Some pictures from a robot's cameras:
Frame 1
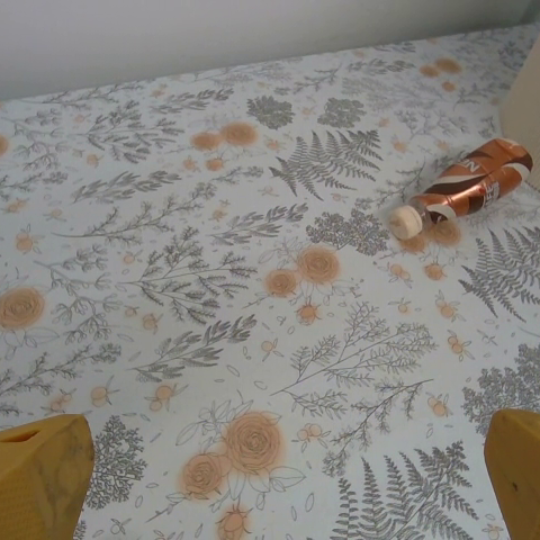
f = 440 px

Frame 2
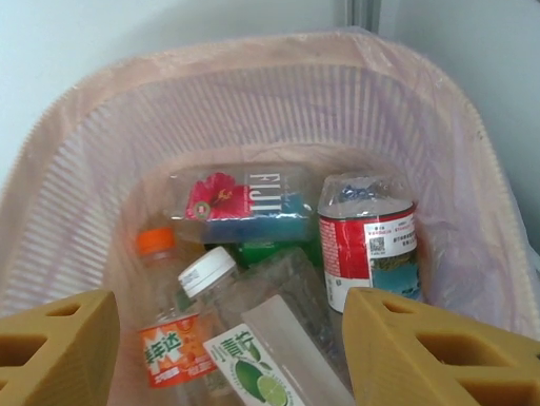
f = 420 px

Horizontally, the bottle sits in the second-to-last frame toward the right.
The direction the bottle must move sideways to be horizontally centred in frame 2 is right.
